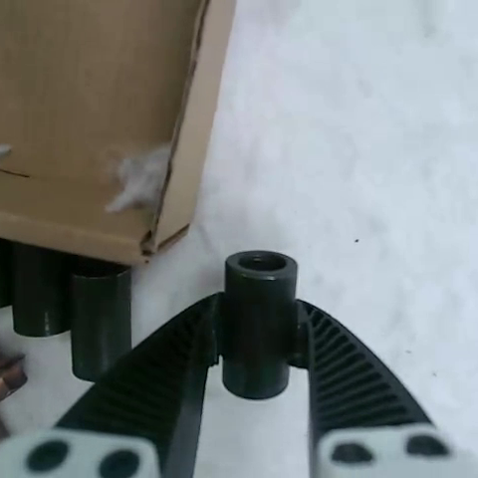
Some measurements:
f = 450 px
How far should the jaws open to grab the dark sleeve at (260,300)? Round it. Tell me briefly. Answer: My estimate is 2 centimetres.
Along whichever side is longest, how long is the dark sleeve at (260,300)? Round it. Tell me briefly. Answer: I'd say 4 centimetres.
